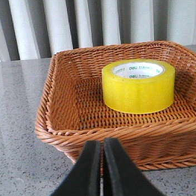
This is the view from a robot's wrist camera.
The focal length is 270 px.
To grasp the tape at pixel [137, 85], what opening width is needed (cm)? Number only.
10.5
